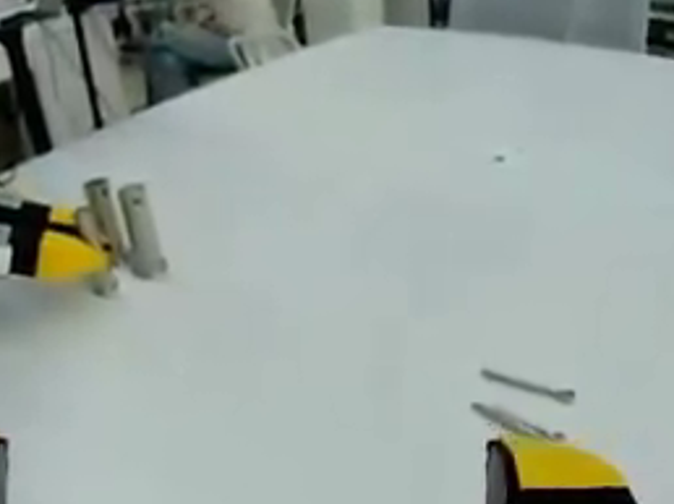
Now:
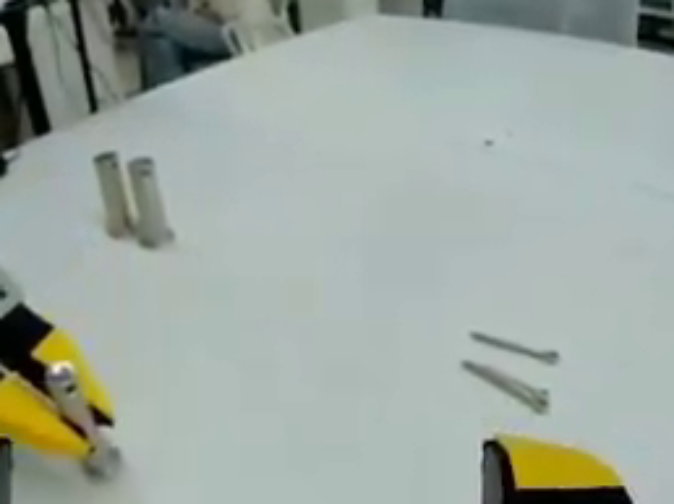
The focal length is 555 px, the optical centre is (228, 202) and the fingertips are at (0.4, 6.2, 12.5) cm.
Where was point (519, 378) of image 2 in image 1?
[534, 420]
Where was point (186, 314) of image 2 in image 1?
[182, 348]
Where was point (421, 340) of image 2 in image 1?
[426, 366]
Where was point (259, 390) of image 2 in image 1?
[258, 428]
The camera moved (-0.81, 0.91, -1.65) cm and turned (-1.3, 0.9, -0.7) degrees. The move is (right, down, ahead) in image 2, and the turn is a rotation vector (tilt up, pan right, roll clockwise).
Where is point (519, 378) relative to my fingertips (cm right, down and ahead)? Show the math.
Same point in image 1: (534, 420)
Lens distortion: too large to triangulate
Depth ≈ 24.4 cm
Right of the camera ≈ 14.8 cm
Down from the camera ≈ 8.9 cm
Offset = (right, down, depth) - fingertips = (14.8, 8.9, 24.4) - (0.4, 6.2, 12.5) = (14.4, 2.7, 11.9) cm
Between the fingers? no
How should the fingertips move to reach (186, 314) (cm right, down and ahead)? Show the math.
Same point in image 1: (182, 348)
Lens distortion: too large to triangulate
Depth ≈ 33.1 cm
Right of the camera = (x - centre x) * depth / focal length = (186 - 228) * 33.1 / 555 = -2.5 cm
Down from the camera = (y - centre y) * depth / focal length = (314 - 202) * 33.1 / 555 = 6.7 cm
Offset = (right, down, depth) - fingertips = (-2.5, 6.7, 33.1) - (0.4, 6.2, 12.5) = (-2.9, 0.5, 20.6) cm
Between the fingers? no
